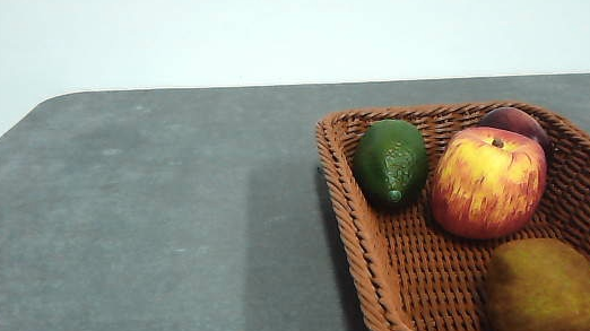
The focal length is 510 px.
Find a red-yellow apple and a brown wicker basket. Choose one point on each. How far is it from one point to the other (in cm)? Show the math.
Red-yellow apple: pixel (488, 179), depth ~ 31.3 cm
Brown wicker basket: pixel (418, 275), depth ~ 32.4 cm
Offset across the image ~ 7.1 cm
Depth offset = 32.4 - 31.3 = 1.1 cm
Distance = sqrt(offset across the image**2 + depth offset**2) = sqrt(7.1**2 + 1.1**2) = 7.2 cm
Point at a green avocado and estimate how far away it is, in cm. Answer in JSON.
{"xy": [390, 165], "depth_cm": 36.0}
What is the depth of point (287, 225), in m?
0.393
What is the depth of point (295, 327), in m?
0.299
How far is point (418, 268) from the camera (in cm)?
32.9
